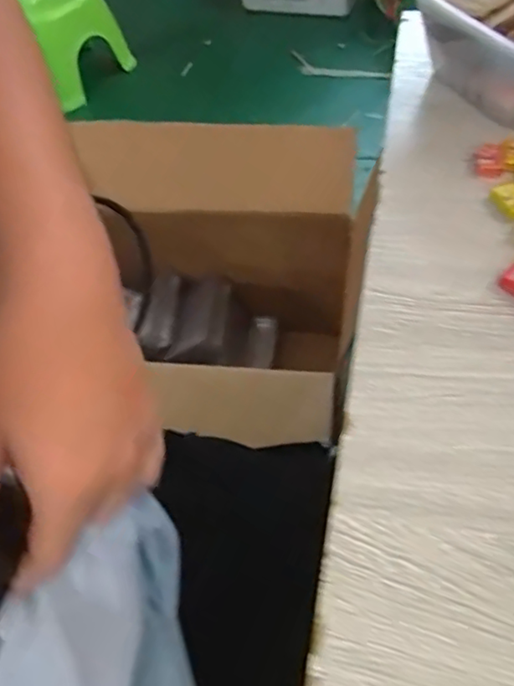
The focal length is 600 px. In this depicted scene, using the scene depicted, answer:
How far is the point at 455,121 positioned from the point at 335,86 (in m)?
1.305

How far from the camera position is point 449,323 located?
12.56 inches

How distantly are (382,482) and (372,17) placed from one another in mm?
1813

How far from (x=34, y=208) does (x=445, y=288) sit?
0.220 m

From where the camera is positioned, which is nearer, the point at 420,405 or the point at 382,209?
the point at 420,405

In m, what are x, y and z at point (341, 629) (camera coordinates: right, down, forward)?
(0.034, 0.108, 0.244)

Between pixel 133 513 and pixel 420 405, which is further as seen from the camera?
pixel 133 513

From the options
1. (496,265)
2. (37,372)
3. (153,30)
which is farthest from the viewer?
(153,30)

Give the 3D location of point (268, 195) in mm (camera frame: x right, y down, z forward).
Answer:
(24, -284, 1132)

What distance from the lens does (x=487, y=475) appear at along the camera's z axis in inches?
10.62

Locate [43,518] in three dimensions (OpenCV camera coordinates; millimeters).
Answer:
(-88, 72, 280)

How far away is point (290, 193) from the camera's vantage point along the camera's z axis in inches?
43.60

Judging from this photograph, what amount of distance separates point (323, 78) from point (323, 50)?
12.1 cm

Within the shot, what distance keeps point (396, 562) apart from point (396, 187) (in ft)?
0.771

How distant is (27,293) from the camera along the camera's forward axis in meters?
0.298

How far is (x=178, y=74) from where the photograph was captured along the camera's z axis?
6.086 ft

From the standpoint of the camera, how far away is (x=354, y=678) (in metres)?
0.235

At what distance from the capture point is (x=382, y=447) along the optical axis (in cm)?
28.4

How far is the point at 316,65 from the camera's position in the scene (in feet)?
5.436

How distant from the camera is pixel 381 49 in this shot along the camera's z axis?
1.579 m

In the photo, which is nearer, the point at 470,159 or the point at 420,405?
the point at 420,405

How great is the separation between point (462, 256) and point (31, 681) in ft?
0.969

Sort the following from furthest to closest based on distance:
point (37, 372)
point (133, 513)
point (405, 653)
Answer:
point (133, 513)
point (37, 372)
point (405, 653)
